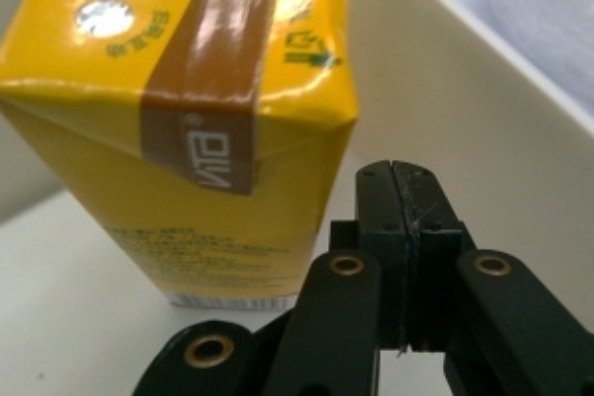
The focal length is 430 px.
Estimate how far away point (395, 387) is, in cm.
14.0
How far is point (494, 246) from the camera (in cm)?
14.1
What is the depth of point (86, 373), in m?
0.128
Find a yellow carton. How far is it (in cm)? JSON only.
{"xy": [175, 123], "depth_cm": 5.0}
